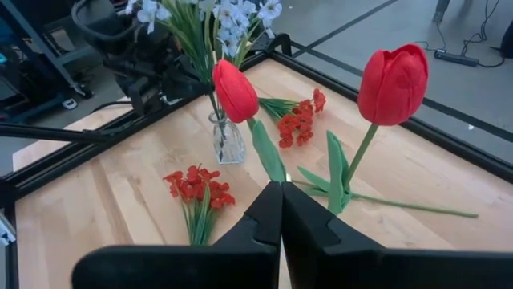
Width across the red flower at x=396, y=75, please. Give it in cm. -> 3.3 centimeters wide.
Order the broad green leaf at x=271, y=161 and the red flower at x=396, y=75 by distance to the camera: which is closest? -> The red flower sits closer.
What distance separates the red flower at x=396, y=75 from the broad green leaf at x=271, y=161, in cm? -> Best guess: 10.9 centimeters.
